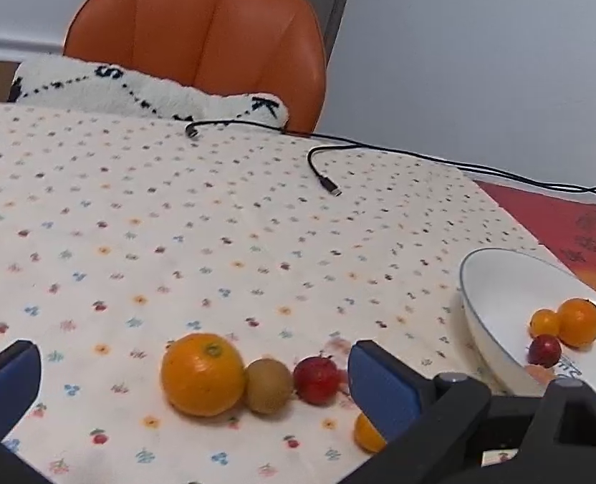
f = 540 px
- Estimate the distance from the camera to the small red fruit at (316, 379).
- around 10.3 in
- Which one's further back, the orange chair at (202, 36) or the brown kiwi at (268, 386)?
- the orange chair
- What's the z-distance of the white plate at (499, 287) from the camera?
- around 16.3 in
